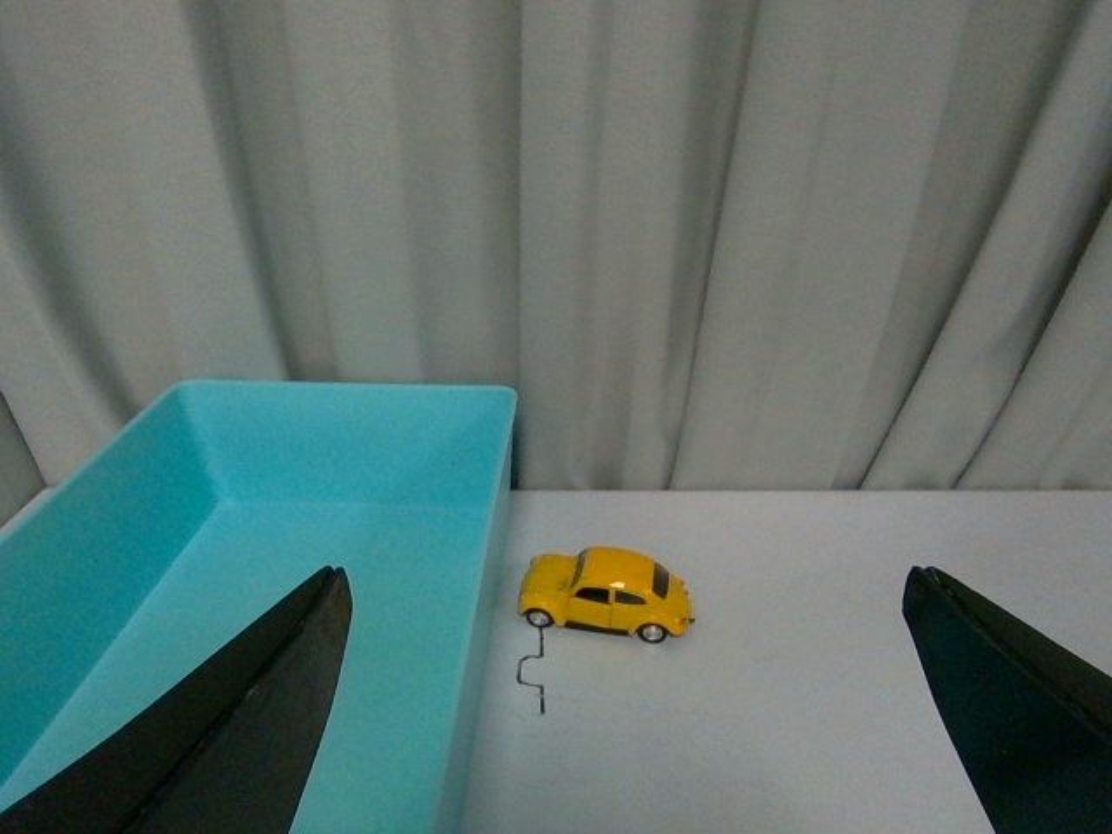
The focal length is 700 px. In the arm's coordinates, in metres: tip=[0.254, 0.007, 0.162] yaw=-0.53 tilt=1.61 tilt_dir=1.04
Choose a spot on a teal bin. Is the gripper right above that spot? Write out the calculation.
Teal bin: at (263, 574)
Spot straight below the gripper: below the picture
Gap right in the picture ≈ -0.201 m
Gap up in the picture ≈ 0.286 m
Picture right, in the arm's axes = (cos(yaw), sin(yaw)) = (cos(-0.53), sin(-0.53)) = (0.863, -0.506)
Picture up, in the arm's axes = (-sin(yaw), cos(yaw)) = (0.506, 0.863)
Move = gap right × picture right + gap up × picture up = -0.201 × (0.863, -0.506) + 0.286 × (0.506, 0.863) = (-0.029, 0.349) m
Goal = tip + move = (0.254, 0.007) + (-0.029, 0.349) = (0.225, 0.356) m
Distance to move = √((-0.029)² + 0.349²) = 0.350 m
Lined up (within 0.02 m)? 0.350 ≥ 0.02, so no
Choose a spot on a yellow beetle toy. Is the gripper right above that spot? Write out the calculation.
Yellow beetle toy: at (607, 593)
Spot straight below the gripper: below the picture
Gap right in the picture ≈ 0.027 m
Gap up in the picture ≈ 0.242 m
Picture right, in the arm's axes = (cos(yaw), sin(yaw)) = (cos(-0.53), sin(-0.53)) = (0.863, -0.506)
Picture up, in the arm's axes = (-sin(yaw), cos(yaw)) = (0.506, 0.863)
Move = gap right × picture right + gap up × picture up = 0.027 × (0.863, -0.506) + 0.242 × (0.506, 0.863) = (0.146, 0.195) m
Goal = tip + move = (0.254, 0.007) + (0.146, 0.195) = (0.400, 0.202) m
Distance to move = √(0.146² + 0.195²) = 0.244 m
Lined up (within 0.02 m)? 0.244 ≥ 0.02, so no
